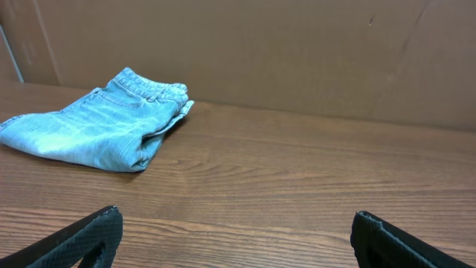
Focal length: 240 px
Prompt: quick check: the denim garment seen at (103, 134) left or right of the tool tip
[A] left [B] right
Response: [A] left

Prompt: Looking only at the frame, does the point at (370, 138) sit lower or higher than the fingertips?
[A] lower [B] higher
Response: [B] higher

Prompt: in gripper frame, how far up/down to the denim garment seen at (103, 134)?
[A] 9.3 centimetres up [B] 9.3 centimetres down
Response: [B] 9.3 centimetres down

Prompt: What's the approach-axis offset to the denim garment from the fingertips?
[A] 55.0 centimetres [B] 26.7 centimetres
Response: [B] 26.7 centimetres

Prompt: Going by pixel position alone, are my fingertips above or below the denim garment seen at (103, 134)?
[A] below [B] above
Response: [A] below

